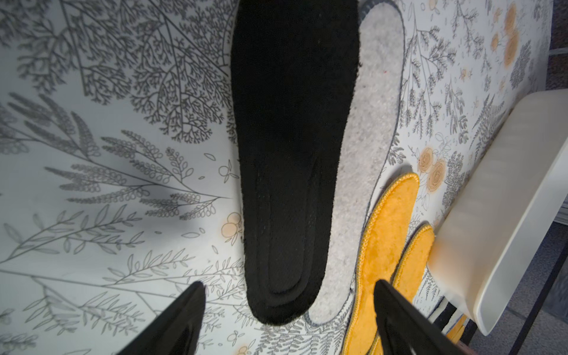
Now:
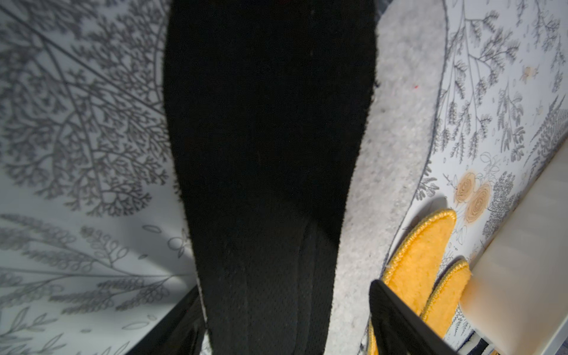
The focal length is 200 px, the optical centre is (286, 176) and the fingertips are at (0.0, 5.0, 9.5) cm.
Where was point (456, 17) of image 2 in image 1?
[410, 28]
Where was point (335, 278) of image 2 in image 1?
[332, 217]
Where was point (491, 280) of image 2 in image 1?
[451, 241]
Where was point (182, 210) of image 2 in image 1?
[230, 145]
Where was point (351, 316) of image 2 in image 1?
[343, 254]
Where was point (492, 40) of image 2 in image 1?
[436, 46]
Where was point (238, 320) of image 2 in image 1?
[263, 239]
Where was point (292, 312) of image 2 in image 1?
[301, 239]
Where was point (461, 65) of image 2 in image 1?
[416, 62]
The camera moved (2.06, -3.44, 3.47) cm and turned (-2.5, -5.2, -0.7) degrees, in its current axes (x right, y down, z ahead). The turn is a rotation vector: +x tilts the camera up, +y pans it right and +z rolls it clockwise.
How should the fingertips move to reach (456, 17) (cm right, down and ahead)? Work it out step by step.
In image 1: (410, 28)
Lens distortion: small
With the camera's turn undone = (410, 28) rotated by (2.5, 5.2, 0.7) degrees = (444, 5)
Parallax in x = 444 − 456 = -12 px
Pixels from centre = 444 − 286 = 158 px
Depth = (focal length × move right − pixels from centre × move ahead) ÷ parallax = (200 × 2.06 − 158 × 3.47) ÷ (-12) = (412 − 548.26) ÷ (-12) = -136.26 ÷ (-12) = 11.4 cm
Right of the camera ≈ 9.7 cm
Down from the camera ≈ -8.5 cm
From the fingertips = (right, down, depth) − fingertips = (9.7, -8.5, 11.4) − (0.0, 5.0, 9.5) = (9.7, -13.5, 1.9) cm
Would the fingertips close on that exact spot? no
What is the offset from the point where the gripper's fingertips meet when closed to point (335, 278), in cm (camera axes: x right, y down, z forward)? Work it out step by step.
In image 1: (332, 217)
Lens distortion: small
With the camera's turn undone = (332, 217) rotated by (2.5, 5.2, 0.7) degrees = (351, 210)
Parallax in y = 210 − 278 = -68 px
Pixels from centre = 210 − 176 = 34 px
Depth = (focal length × move down − pixels from centre × move ahead) ÷ parallax = (200 × (-3.44) − 34 × 3.47) ÷ (-68) = (-688 − 117.98) ÷ (-68) = -805.98 ÷ (-68) = 11.9 cm
Right of the camera ≈ 2.9 cm
Down from the camera ≈ 5.7 cm
From the fingertips = (right, down, depth) − fingertips = (2.9, 5.7, 11.9) − (0.0, 5.0, 9.5) = (2.9, 0.7, 2.4) cm
Would the fingertips close on that exact spot? no
